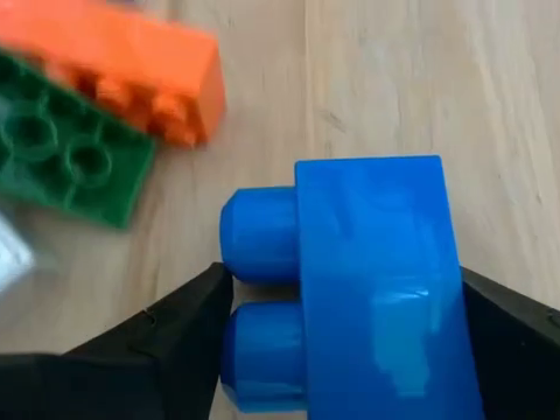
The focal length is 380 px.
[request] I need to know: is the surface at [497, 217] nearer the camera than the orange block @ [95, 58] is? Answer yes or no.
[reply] no
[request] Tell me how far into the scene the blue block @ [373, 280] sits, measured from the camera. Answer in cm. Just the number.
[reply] 8.6
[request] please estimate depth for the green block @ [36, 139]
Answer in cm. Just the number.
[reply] 9.7
